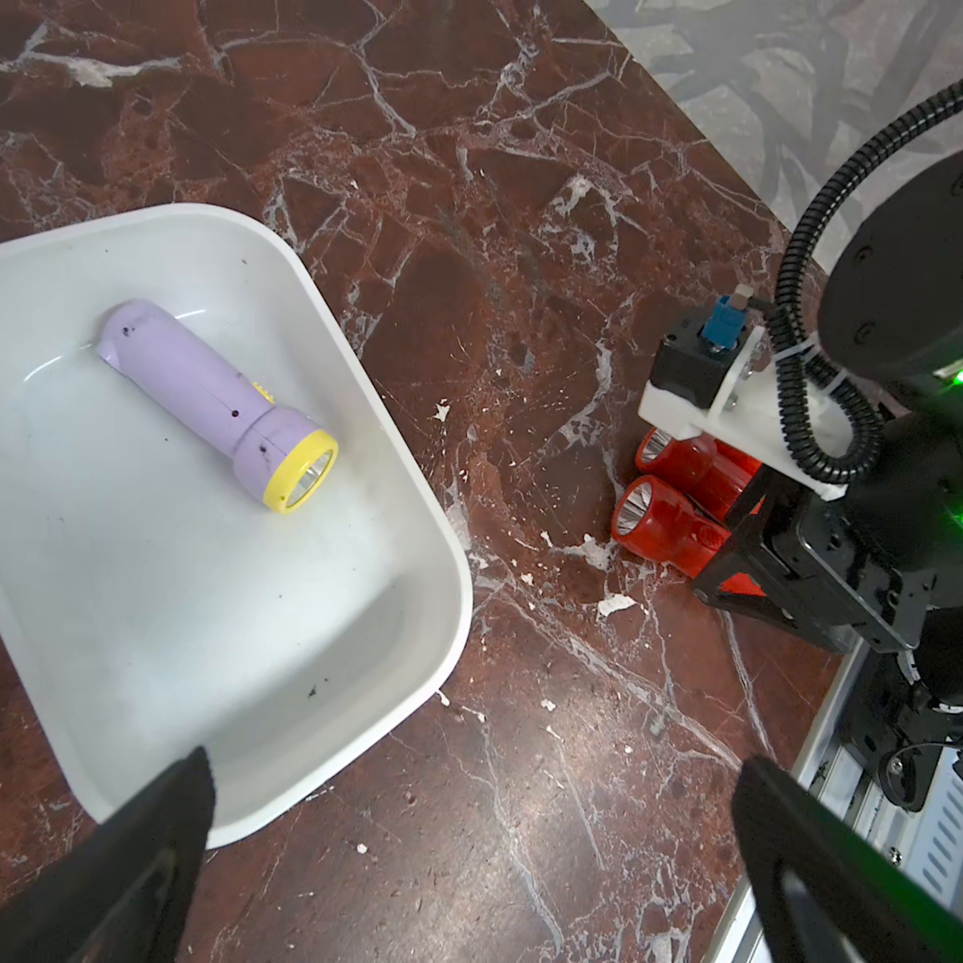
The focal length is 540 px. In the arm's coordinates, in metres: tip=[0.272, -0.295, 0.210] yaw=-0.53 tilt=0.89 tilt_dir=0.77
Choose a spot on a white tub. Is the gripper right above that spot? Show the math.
White tub: pixel (123, 583)
Spot straight below the gripper: (365, 739)
Offset right in the image ≈ -0.111 m
Offset up in the image ≈ 0.063 m
Image right, in the arm's axes = (cos(yaw), sin(yaw)) = (cos(-0.53), sin(-0.53)) = (0.863, -0.506)
Image up, in the arm's axes = (-sin(yaw), cos(yaw)) = (0.506, 0.863)
Move = offset right * image right + offset up * image up = -0.111 * (0.863, -0.506) + 0.063 * (0.506, 0.863) = (-0.064, 0.111) m
New position = tip + move = (0.272, -0.295) + (-0.064, 0.111) = (0.208, -0.184) m
Length of the move = sqrt((-0.064)^2 + 0.111^2) = 0.128 m
Lined up (within 0.02 m)? 0.128 >= 0.02, so no
